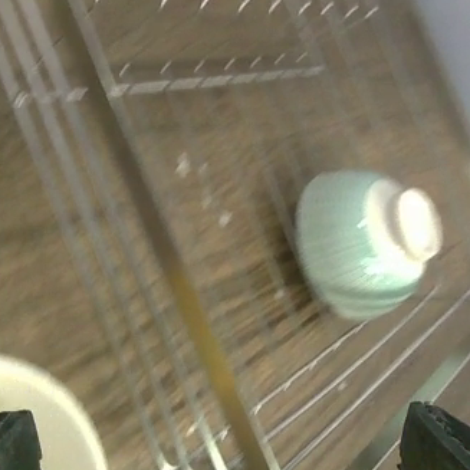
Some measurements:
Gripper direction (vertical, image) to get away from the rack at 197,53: down.
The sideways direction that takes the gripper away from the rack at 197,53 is right.
